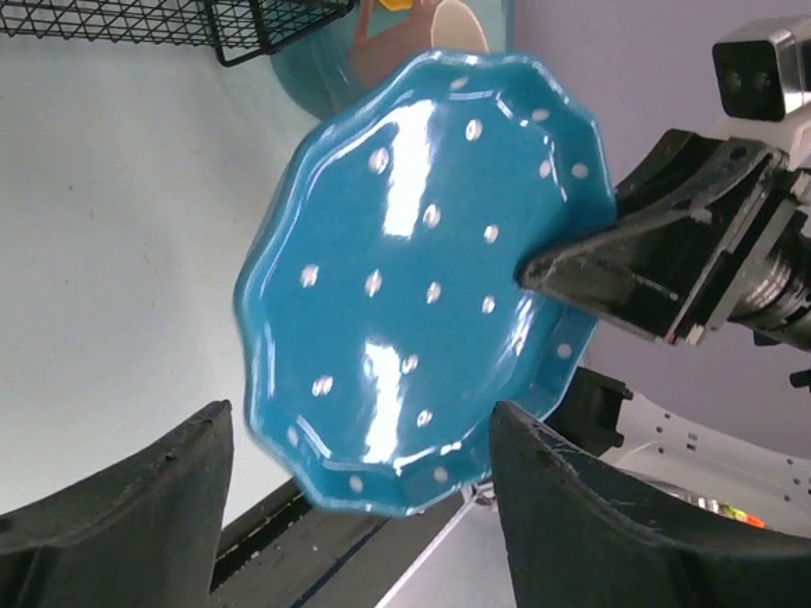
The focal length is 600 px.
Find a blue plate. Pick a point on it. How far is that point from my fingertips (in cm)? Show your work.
Where the fingertips would meet: at (362, 413), depth ≈ 14.9 cm
Blue plate: at (448, 178), depth ≈ 24.2 cm
Forward = object depth − fingertip depth = 24.2 − 14.9 = 9.3 cm
Right of the fingertips ≈ 3.4 cm
Down from the fingertips ≈ -8.3 cm
Straight-line distance = √(forward² + right² + down²) = √(9.3² + 3.4² + (-8.3)²) = 12.9 cm
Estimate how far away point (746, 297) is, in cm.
29.8
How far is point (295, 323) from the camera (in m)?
0.222
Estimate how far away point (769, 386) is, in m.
0.744
